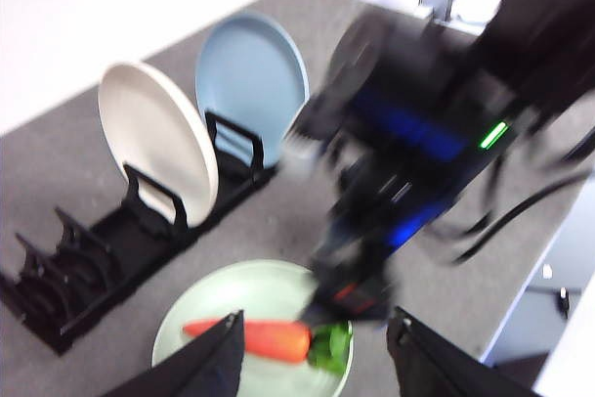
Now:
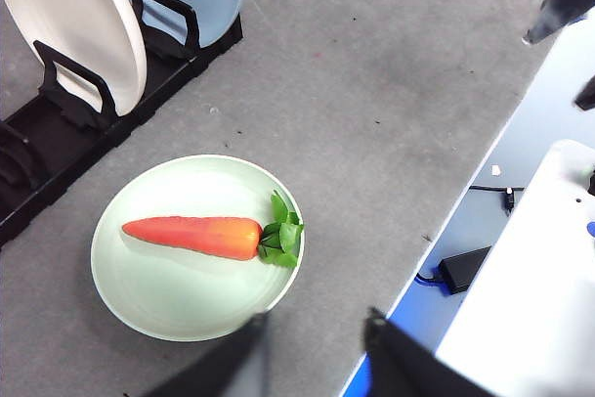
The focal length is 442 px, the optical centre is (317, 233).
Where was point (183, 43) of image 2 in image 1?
[248, 164]
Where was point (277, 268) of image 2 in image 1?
[326, 375]
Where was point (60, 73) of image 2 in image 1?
[141, 189]
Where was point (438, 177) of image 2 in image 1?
[486, 288]
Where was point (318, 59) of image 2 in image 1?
hidden
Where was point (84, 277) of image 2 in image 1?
hidden
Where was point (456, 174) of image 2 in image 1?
[505, 285]
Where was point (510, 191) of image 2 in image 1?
[564, 294]
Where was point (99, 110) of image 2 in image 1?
[172, 221]
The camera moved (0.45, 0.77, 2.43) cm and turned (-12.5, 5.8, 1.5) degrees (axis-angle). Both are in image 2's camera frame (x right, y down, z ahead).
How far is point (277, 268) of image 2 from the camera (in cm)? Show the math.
Same point in image 1: (326, 375)
Lens distortion: small
Corrected for the turn = (326, 375) rotated by (12.5, -5.8, -1.5) degrees = (284, 275)
Disparity in x = 284 − 277 = 7 px, too small to triangulate
Depth ≈ 43.7 cm
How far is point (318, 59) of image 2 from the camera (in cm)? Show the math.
Same point in image 1: hidden, so can't triangulate
Depth ≈ 58.4 cm
